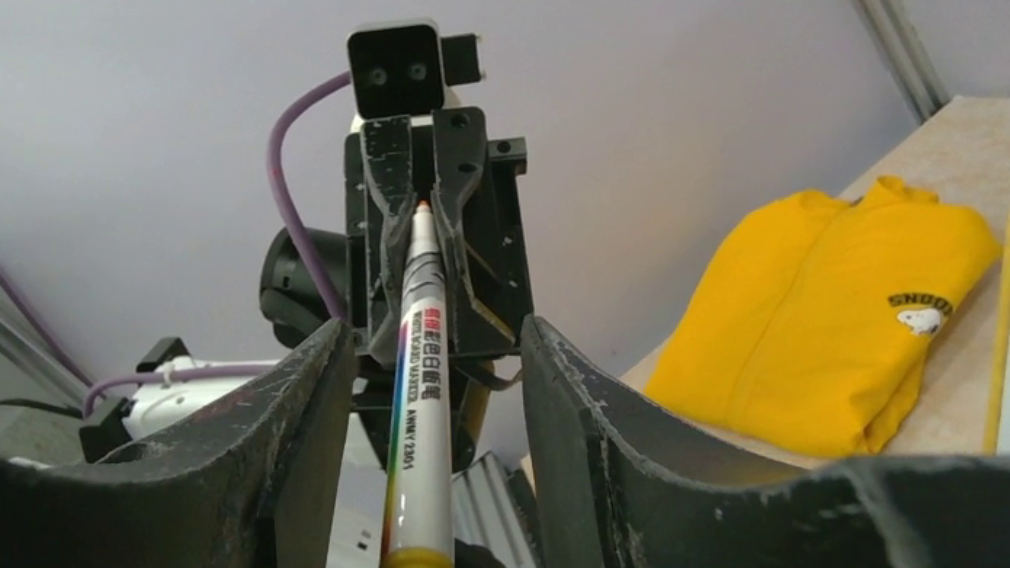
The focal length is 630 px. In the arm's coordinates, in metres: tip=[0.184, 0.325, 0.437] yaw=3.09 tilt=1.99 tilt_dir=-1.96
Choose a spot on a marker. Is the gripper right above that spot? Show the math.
Marker: pixel (417, 542)
Spot straight below the gripper: (438, 328)
Gap right in the image ≈ -0.004 m
Gap up in the image ≈ -0.060 m
Image right, in the arm's axes = (cos(yaw), sin(yaw)) = (cos(3.09), sin(3.09)) = (-0.999, 0.052)
Image up, in the arm's axes = (-sin(yaw), cos(yaw)) = (-0.052, -0.999)
Move = gap right · image right + gap up · image up = -0.004 · (-0.999, 0.052) + (-0.060) · (-0.052, -0.999) = (0.007, 0.060) m
New position = tip + move = (0.184, 0.325) + (0.007, 0.060) = (0.191, 0.385) m
Distance to move = √(0.007² + 0.060²) = 0.060 m
Lined up (within 0.02 m)? 0.060 ≥ 0.02, so no
